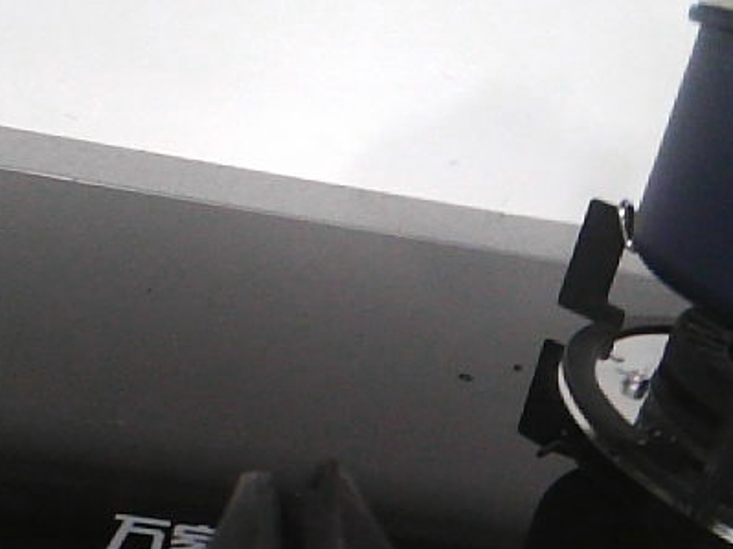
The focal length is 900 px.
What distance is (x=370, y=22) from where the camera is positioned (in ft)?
1.766

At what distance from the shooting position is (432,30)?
0.542 m

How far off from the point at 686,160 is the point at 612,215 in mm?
80

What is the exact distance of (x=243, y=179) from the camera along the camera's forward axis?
0.546m

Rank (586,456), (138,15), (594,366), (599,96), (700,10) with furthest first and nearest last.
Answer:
(599,96) > (138,15) > (594,366) > (586,456) > (700,10)

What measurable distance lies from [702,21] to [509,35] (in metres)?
0.258

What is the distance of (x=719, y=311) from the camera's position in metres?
0.287

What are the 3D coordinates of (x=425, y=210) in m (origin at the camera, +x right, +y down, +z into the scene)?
(0.036, -0.039, 0.559)

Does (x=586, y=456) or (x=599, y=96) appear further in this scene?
(x=599, y=96)

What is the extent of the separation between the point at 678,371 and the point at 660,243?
0.049 m

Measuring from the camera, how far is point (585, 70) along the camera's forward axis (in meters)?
0.557

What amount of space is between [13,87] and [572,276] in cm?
35.0

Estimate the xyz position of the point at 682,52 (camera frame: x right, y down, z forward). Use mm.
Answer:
(186, -131, 557)

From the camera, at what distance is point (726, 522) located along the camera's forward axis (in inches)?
11.20

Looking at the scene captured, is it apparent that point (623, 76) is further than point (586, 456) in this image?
Yes

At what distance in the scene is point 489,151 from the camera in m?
0.572

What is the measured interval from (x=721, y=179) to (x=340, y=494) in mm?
216

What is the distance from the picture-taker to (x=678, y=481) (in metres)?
0.297

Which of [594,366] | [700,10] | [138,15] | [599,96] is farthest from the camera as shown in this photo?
[599,96]

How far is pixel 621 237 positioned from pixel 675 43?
0.229 metres

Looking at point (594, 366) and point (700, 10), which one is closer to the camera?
point (700, 10)

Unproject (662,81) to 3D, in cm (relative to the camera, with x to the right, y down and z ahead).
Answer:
(17.6, -11.5, 56.2)

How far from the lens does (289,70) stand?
1.789ft
